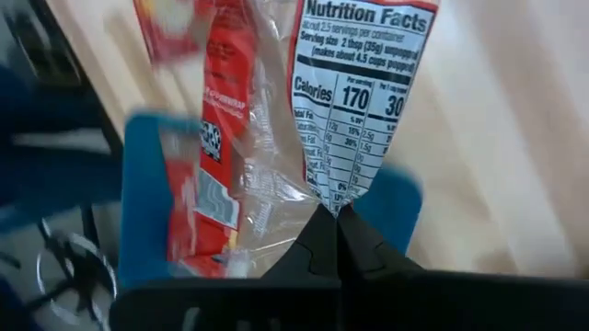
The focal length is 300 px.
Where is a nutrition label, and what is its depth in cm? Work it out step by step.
Location: (361, 40)
Edge pixels: (292, 80), (400, 115)
Size in the image = √((400 − 292)² + (115 − 80)²) = 114 px
Actual size ≈ 3.5 cm
Distance = focal length × actual size / size in the image = 300 × 3.5 / 114 = 9.2 cm
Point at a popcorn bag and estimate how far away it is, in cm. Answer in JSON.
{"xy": [311, 60], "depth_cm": 9.1}
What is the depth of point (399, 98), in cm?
8.6
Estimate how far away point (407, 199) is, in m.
0.259
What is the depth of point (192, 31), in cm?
29.0
